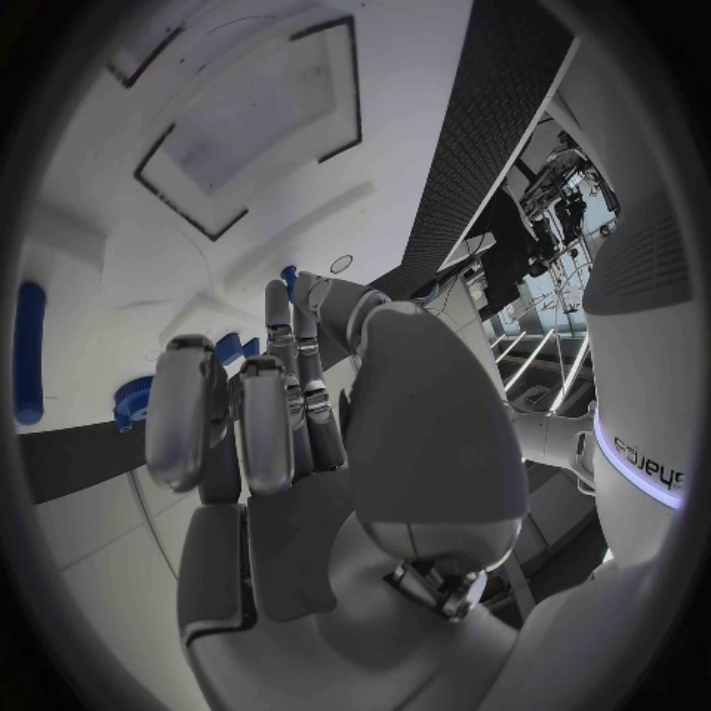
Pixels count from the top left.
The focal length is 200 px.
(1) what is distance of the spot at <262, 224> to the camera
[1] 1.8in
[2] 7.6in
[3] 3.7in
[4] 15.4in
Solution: [3]
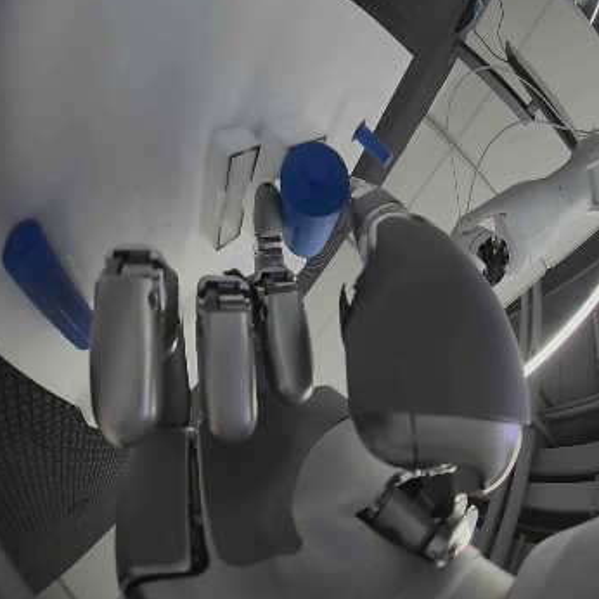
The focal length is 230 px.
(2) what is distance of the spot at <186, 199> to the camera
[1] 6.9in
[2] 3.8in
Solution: [2]
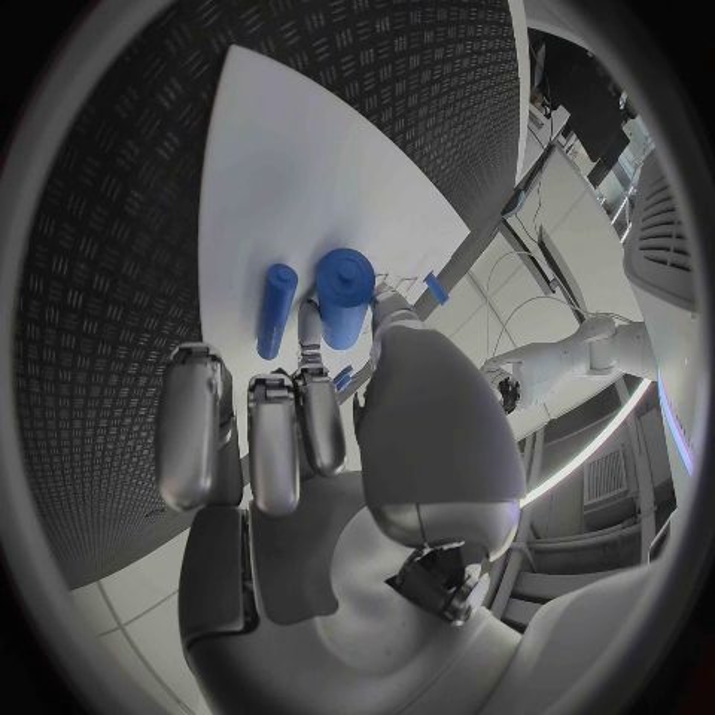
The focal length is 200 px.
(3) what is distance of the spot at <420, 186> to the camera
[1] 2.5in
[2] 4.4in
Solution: [2]
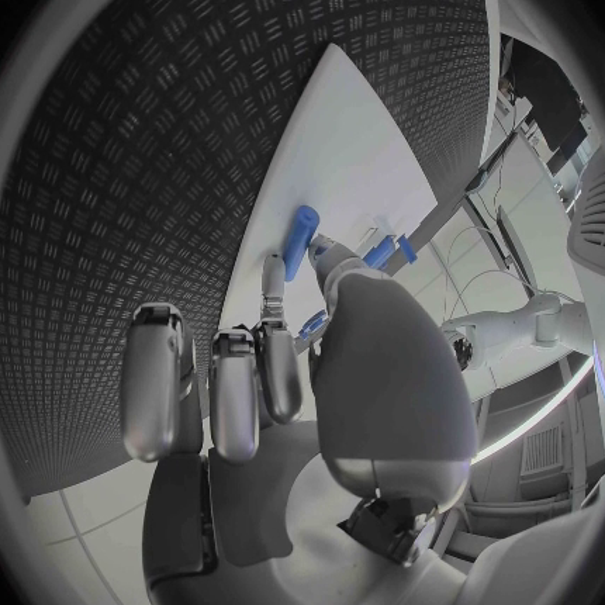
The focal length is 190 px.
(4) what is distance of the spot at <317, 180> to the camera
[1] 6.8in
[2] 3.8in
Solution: [2]
